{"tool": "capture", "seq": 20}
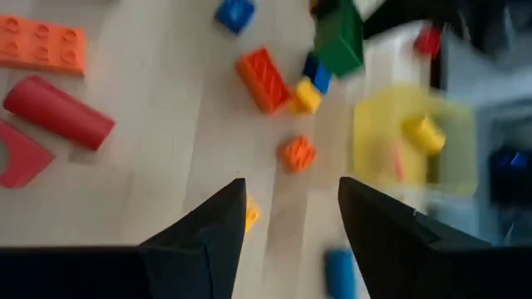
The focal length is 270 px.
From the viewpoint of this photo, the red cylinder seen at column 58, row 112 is eighteen centimetres away.
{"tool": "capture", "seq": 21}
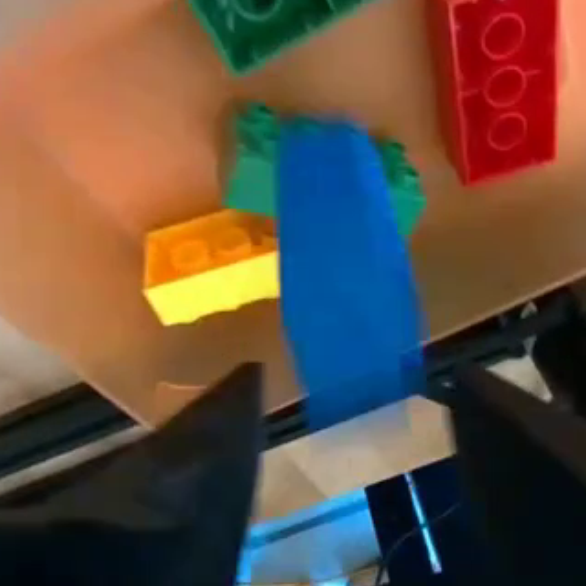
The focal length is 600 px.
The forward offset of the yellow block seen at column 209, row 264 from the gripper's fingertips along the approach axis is nine centimetres.
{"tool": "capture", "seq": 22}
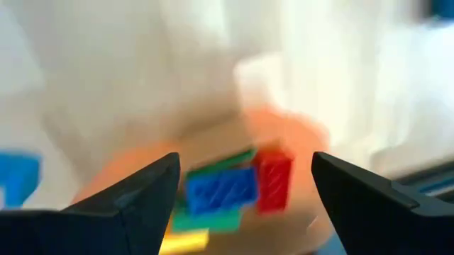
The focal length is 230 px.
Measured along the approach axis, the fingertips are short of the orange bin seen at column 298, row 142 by twelve centimetres.
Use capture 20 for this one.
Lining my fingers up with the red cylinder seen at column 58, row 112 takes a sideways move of fifteen centimetres left.
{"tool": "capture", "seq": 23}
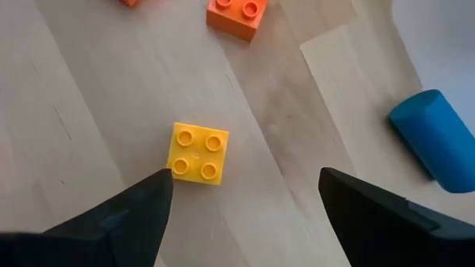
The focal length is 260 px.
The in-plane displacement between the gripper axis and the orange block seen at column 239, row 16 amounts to zero centimetres left and seven centimetres up.
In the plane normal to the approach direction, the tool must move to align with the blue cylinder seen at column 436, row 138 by twelve centimetres right and zero centimetres up.
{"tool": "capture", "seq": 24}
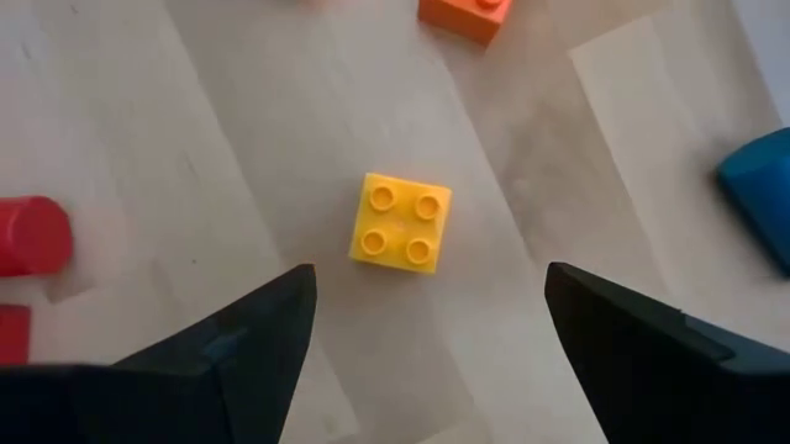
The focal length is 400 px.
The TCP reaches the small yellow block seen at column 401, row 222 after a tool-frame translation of one centimetre left, zero centimetres up and four centimetres forward.
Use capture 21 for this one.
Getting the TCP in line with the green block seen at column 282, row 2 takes two centimetres left and seven centimetres up.
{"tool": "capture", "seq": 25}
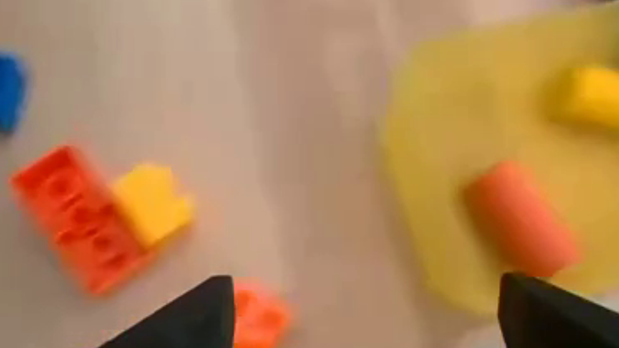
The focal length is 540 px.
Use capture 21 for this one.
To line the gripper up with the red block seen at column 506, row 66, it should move four centimetres right and six centimetres up.
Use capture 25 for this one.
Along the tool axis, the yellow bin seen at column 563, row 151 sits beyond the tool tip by twenty-one centimetres.
